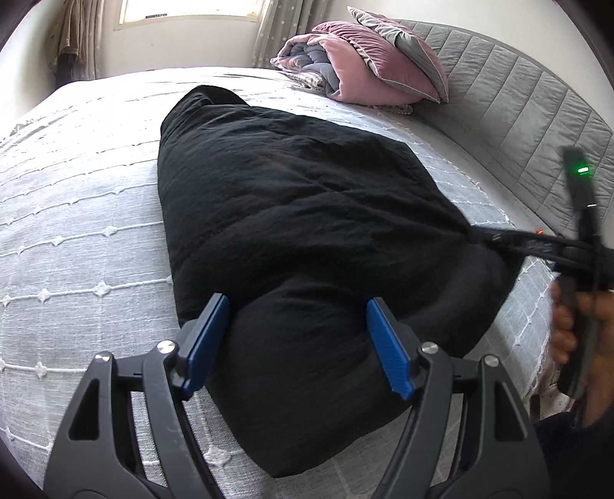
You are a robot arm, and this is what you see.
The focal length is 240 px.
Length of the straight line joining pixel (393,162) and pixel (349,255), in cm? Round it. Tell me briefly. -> 15 cm
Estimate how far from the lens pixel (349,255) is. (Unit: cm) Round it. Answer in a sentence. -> Pixel (349,255) sits about 13 cm away.
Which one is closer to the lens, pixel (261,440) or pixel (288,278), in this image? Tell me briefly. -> Going with pixel (261,440).
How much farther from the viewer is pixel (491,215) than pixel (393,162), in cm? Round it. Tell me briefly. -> Around 22 cm deeper.
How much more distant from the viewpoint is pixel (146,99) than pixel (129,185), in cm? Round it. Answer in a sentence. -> Pixel (146,99) is 26 cm farther back.
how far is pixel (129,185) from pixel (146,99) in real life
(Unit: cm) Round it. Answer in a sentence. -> I get 50 cm.
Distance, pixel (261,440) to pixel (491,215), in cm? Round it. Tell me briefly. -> Just about 64 cm.
